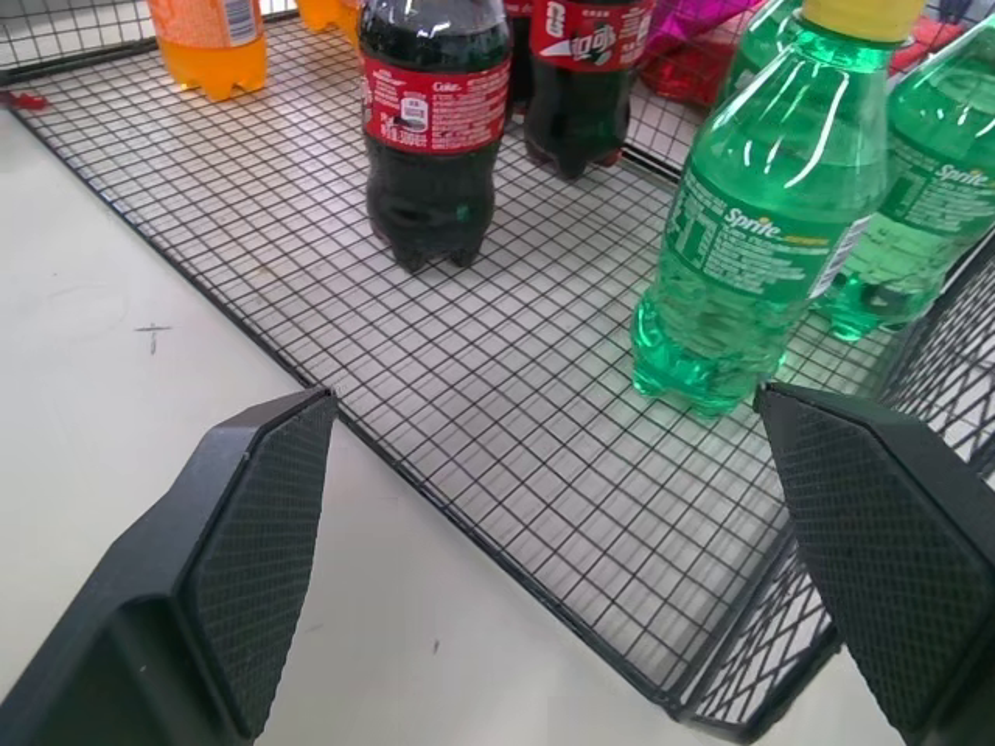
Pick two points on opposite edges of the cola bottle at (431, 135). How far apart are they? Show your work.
True span ≈ 5.7 cm
Edge pixels: (364, 135), (501, 135)
Apparent span = 501 - 364 = 137 px
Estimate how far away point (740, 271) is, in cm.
20.3
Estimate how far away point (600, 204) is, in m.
0.36
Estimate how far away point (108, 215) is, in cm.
30.1
